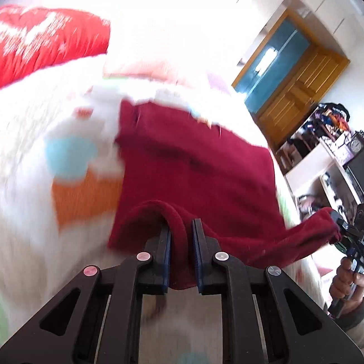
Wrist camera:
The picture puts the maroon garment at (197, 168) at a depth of 30.4 centimetres.
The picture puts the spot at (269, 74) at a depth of 243.8 centimetres.
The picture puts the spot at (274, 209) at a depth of 34.3 centimetres.
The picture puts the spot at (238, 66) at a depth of 211.7 centimetres.
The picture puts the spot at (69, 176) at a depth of 20.8 centimetres.
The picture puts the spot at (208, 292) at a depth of 6.1 centimetres.
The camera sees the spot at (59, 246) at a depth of 14.9 centimetres.
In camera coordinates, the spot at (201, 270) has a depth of 6.7 centimetres.
